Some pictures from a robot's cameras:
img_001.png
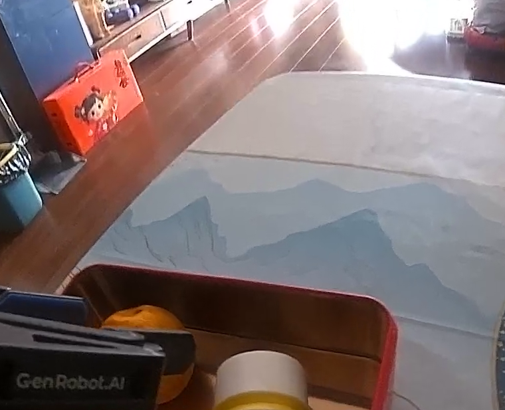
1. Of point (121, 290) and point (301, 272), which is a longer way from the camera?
point (301, 272)
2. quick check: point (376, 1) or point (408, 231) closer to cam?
point (408, 231)
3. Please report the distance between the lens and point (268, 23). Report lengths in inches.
125.1
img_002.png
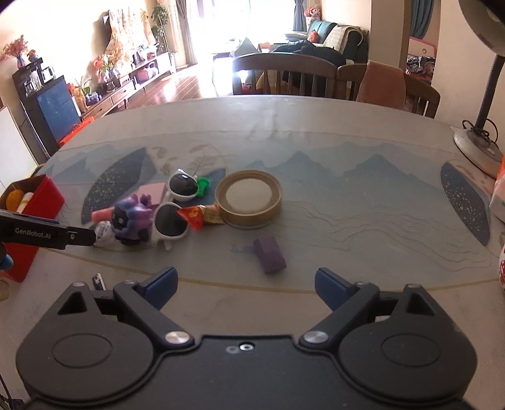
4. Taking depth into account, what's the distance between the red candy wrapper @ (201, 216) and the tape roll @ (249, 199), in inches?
2.3
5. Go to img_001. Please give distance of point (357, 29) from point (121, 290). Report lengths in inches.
114.3
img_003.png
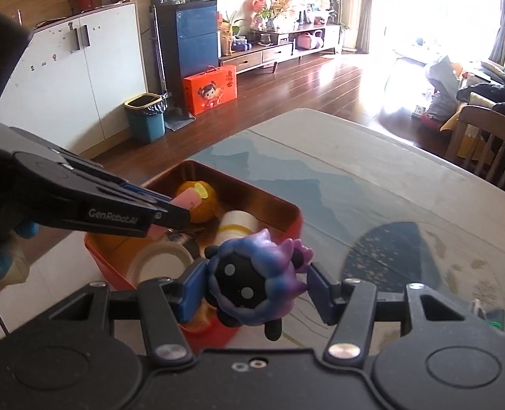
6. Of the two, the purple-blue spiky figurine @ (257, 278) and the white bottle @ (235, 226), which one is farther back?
white bottle
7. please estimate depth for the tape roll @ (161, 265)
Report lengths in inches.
11.6
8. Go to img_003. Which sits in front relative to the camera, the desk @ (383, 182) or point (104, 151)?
desk @ (383, 182)
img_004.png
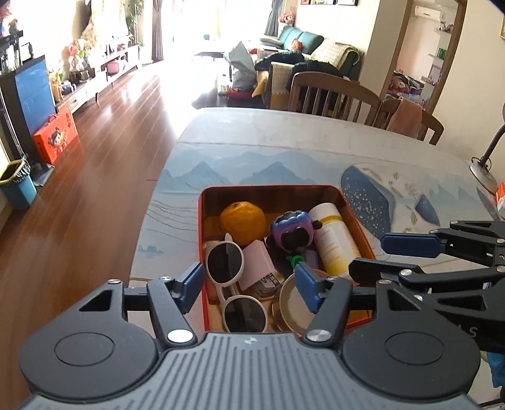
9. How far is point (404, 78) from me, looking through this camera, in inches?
105.3
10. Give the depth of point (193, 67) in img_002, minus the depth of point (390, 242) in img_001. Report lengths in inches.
138.0
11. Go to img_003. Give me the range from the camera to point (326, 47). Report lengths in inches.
142.4
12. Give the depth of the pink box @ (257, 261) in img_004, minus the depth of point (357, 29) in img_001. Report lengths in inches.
-103.0
